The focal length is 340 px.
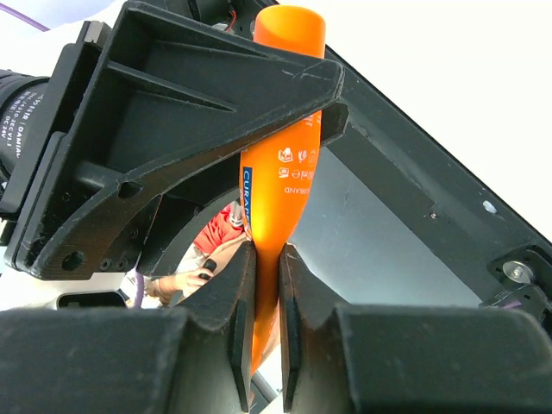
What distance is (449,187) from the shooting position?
0.388m

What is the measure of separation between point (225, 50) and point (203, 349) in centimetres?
10.6

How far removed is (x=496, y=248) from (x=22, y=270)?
0.436 metres

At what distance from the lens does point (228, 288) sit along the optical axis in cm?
9.0

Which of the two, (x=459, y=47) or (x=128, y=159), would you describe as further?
(x=459, y=47)

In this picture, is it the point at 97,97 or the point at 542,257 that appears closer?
the point at 97,97

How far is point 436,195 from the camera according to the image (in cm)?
40.8

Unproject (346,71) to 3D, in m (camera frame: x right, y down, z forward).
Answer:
(0.088, -0.163, 0.410)

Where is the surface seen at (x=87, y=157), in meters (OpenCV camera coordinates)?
(-0.066, -0.017, 0.120)

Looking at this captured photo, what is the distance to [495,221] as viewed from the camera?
0.367 metres

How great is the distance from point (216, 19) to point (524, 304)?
21.34 inches

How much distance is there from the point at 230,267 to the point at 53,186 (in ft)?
0.214

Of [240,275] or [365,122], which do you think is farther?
[365,122]

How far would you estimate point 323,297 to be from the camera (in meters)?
0.084

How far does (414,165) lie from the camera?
1.342 feet

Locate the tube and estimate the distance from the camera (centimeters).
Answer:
(283,177), 12.3 centimeters

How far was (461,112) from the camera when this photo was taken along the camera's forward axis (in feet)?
1.084

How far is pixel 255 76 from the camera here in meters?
0.118
